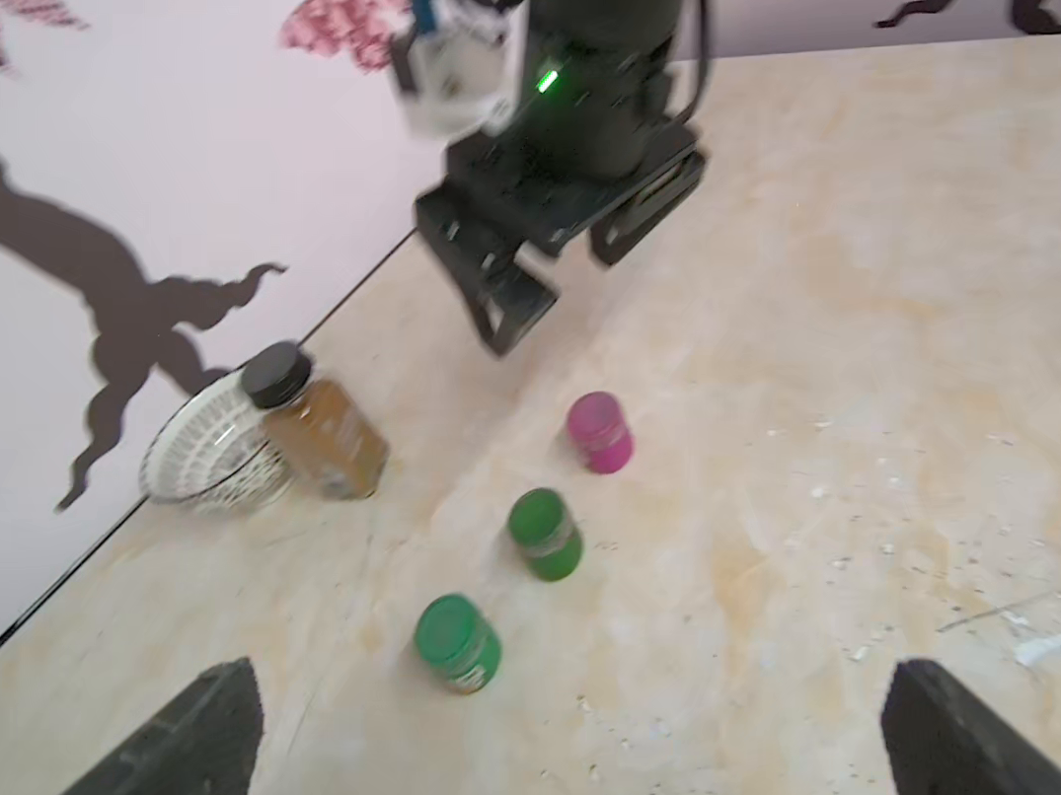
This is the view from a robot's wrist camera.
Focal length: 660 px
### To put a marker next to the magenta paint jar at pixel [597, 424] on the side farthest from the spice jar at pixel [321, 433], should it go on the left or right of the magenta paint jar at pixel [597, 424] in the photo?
right

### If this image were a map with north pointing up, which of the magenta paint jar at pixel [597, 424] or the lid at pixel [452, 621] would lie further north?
the magenta paint jar

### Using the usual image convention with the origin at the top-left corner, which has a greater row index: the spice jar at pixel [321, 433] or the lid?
the lid

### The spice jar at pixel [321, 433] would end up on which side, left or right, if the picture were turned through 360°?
left

